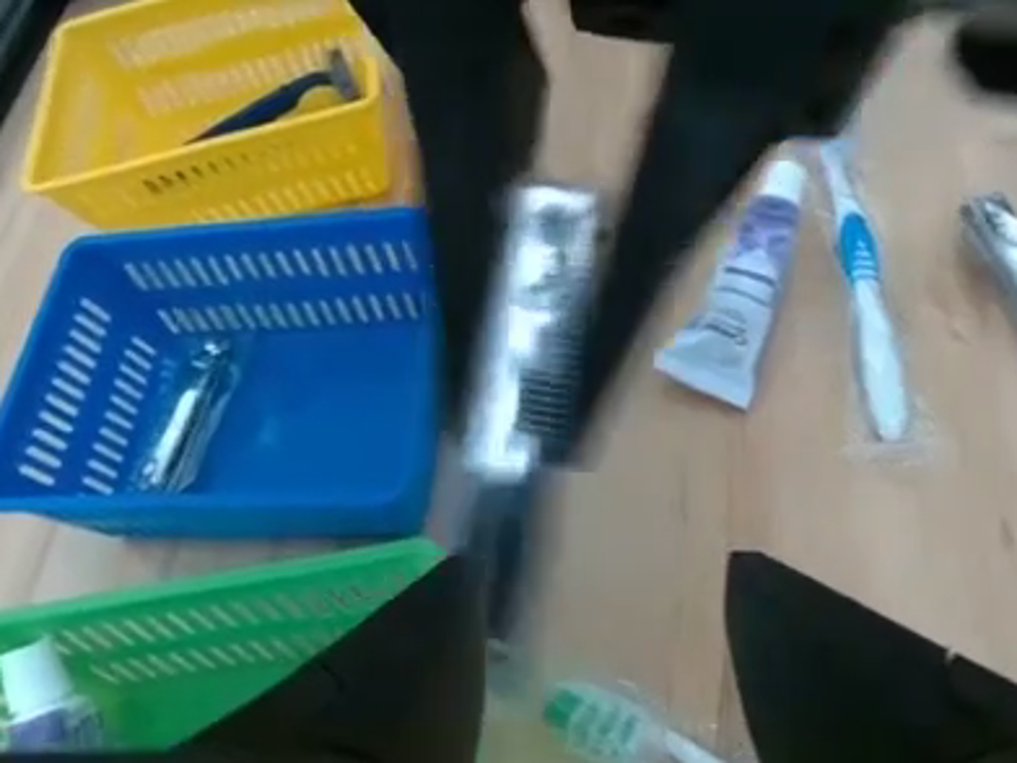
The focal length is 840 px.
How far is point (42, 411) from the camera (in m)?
0.293
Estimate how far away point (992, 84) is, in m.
0.148
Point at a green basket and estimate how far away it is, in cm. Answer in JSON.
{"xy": [180, 647], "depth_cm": 26.1}
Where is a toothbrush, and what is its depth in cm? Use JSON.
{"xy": [608, 727], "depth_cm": 24.6}
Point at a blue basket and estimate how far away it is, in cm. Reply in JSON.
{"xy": [307, 286], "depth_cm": 32.5}
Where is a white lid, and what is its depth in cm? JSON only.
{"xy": [37, 686], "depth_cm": 24.1}
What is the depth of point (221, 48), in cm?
40.4
